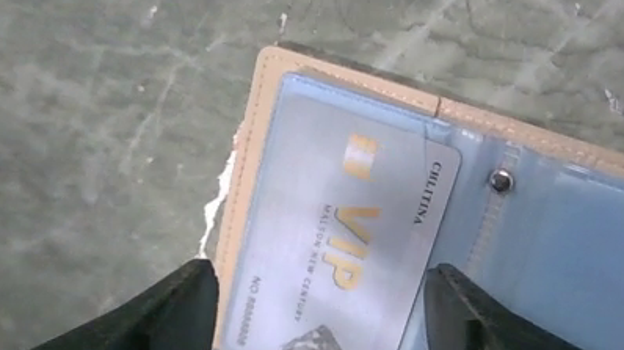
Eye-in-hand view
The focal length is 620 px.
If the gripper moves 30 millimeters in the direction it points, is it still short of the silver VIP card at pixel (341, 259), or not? No.
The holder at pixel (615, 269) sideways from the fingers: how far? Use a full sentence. The left/right gap between the gripper fingers and the holder at pixel (615, 269) measures 68 millimeters to the right.
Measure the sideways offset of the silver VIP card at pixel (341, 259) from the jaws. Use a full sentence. The side-to-side move that centers the gripper on the silver VIP card at pixel (341, 259) is 2 millimeters to the right.
